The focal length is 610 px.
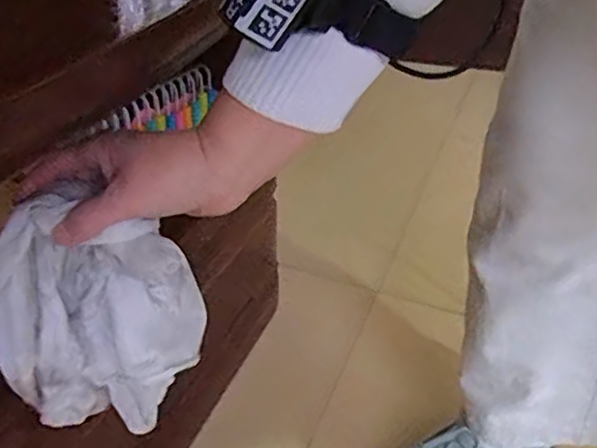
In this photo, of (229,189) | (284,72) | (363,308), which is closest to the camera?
(284,72)

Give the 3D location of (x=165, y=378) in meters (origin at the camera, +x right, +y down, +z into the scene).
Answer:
(-0.092, 0.107, 0.428)

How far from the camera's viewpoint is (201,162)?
0.353m

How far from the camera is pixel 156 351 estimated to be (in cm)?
42.6

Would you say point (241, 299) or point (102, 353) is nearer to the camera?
point (102, 353)

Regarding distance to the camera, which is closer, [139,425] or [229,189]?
[229,189]

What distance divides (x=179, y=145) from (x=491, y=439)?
0.485 meters

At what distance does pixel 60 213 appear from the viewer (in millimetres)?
375

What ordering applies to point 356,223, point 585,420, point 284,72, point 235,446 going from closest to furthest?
point 284,72 < point 585,420 < point 235,446 < point 356,223

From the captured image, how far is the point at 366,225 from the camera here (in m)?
1.133

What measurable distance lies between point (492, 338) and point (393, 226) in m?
0.579

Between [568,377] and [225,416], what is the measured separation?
1.291 ft

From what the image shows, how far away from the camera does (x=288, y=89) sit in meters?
0.334

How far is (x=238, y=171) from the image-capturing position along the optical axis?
361 millimetres

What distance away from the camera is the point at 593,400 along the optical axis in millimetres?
627

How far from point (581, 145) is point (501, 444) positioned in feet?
1.152

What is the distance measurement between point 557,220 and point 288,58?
28.1 cm

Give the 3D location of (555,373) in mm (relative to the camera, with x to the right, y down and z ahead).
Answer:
(244, 141, 601)

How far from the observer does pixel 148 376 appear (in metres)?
0.421

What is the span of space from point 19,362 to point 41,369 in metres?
0.017

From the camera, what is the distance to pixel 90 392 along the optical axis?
1.485 feet

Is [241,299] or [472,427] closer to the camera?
[472,427]

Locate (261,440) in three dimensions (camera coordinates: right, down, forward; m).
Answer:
(-0.045, 0.259, 0.753)
